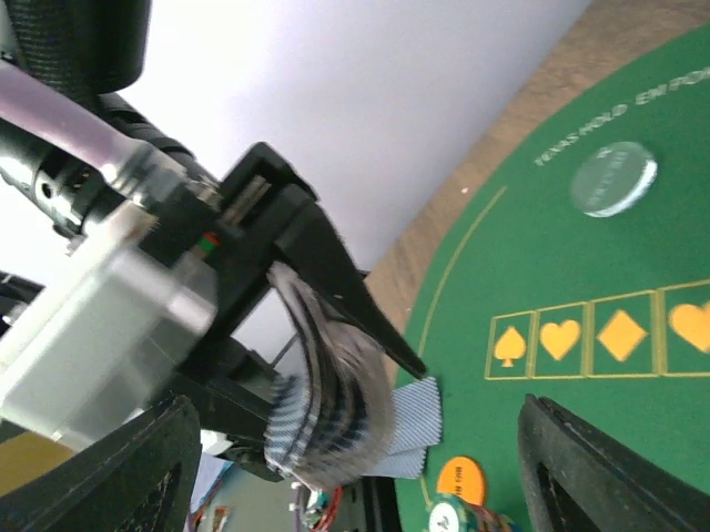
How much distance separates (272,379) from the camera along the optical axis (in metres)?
0.167

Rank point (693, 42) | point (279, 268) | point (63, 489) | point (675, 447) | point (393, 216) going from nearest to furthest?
point (63, 489) → point (279, 268) → point (675, 447) → point (693, 42) → point (393, 216)

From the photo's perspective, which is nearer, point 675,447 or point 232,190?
point 232,190

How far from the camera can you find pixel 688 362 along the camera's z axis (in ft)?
0.787

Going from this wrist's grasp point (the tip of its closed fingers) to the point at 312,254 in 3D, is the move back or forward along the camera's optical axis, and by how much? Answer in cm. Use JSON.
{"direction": "forward", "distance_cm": 5.2}

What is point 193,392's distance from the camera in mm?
147

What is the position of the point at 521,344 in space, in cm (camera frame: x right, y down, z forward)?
(13.5, 6.3, 34.5)

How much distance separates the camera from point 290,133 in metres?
0.579

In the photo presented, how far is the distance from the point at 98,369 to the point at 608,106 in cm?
42.2

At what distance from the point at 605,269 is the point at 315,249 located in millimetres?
252

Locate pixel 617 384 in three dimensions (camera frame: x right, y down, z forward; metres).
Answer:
(0.166, 0.074, 0.268)

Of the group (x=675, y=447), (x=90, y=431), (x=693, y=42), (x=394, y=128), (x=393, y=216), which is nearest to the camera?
(x=90, y=431)

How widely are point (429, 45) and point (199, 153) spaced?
12.96 inches

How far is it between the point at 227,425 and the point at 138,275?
0.088 meters

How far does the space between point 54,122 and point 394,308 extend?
18.69 inches

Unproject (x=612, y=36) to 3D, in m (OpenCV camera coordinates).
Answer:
(0.244, -0.216, 0.402)

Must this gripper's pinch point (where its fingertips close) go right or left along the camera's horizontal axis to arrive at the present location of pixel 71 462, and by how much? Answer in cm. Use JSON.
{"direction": "left", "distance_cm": 4.4}

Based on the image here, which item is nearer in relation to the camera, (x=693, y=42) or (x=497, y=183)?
(x=693, y=42)

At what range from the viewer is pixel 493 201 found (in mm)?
453

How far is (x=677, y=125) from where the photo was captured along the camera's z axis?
1.004 ft

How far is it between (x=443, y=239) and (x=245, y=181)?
382 mm

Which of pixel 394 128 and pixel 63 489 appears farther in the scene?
pixel 394 128

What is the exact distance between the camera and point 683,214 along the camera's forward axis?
0.276 meters

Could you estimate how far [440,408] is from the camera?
0.393m

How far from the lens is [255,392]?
162 mm

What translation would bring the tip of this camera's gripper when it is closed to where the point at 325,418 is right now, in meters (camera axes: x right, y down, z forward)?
(-0.009, 0.010, 0.030)

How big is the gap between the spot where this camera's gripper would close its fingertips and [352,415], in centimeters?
3.4
